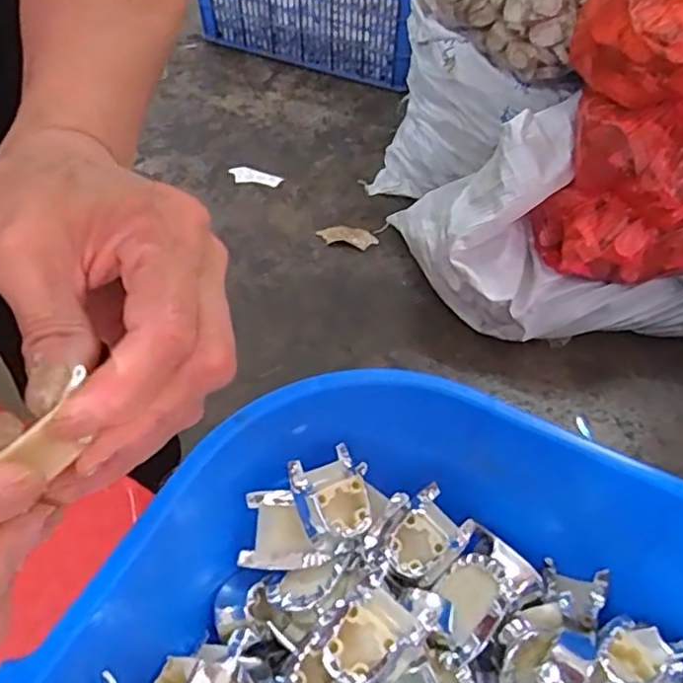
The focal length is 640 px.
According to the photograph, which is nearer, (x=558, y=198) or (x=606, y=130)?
(x=606, y=130)

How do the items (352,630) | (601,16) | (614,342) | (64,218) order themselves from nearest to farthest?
(64,218) < (352,630) < (601,16) < (614,342)

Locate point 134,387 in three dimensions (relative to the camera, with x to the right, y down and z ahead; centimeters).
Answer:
(-5.4, 1.2, 17.2)

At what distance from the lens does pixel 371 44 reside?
4.905 feet

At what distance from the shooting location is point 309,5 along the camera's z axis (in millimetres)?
1505

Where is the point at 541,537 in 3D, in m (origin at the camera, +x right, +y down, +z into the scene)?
(0.122, 0.119, 0.390)

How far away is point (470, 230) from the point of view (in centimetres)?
102.8

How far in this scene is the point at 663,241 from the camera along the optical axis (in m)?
0.975

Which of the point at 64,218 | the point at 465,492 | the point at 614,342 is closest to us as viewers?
the point at 64,218

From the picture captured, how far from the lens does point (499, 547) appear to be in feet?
1.239

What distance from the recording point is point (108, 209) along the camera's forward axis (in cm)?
19.4

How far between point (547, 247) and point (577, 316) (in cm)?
13.0

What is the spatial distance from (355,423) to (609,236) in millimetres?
823

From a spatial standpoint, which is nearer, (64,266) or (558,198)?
(64,266)

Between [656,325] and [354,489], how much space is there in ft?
3.262

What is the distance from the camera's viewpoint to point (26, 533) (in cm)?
17.7

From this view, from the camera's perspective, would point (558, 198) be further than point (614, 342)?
No

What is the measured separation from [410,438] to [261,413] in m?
0.093

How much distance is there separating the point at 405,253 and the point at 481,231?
0.235 metres

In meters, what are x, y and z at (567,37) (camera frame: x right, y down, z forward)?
(0.361, -0.487, 0.981)

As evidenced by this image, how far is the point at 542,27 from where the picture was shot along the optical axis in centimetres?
100.6

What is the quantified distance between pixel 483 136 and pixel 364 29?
0.538m

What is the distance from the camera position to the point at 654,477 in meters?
0.334
